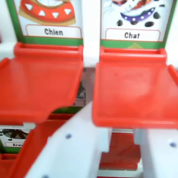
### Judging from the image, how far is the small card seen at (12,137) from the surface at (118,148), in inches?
About 2.5 inches apart.

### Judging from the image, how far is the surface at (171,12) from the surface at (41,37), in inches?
About 2.0 inches apart.

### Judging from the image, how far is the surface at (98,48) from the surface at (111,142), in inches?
About 2.2 inches apart.

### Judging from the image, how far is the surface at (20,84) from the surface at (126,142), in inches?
About 2.6 inches apart.

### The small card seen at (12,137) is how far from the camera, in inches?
Approximately 4.3 inches.

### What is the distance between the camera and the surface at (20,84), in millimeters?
It's roughly 49 millimeters from the lens.

